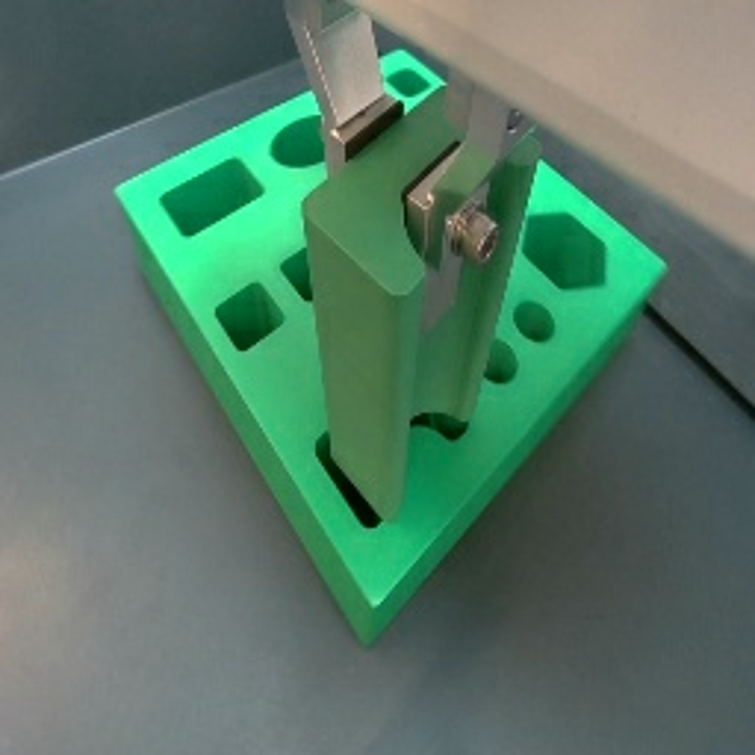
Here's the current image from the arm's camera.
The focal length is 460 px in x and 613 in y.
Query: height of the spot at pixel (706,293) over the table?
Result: 1.1 inches.
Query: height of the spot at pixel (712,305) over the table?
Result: 1.0 inches.
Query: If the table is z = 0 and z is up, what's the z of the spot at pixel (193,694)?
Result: 0.0 inches.
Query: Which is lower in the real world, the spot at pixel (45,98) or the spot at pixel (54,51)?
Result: The spot at pixel (45,98).
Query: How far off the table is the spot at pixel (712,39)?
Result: 7.7 inches.
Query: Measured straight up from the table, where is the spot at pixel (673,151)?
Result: 7.4 inches.
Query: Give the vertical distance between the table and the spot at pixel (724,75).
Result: 7.7 inches.
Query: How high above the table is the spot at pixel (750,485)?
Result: 0.0 inches.
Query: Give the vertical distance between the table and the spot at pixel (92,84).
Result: 1.1 inches.
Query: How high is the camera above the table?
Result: 8.7 inches.
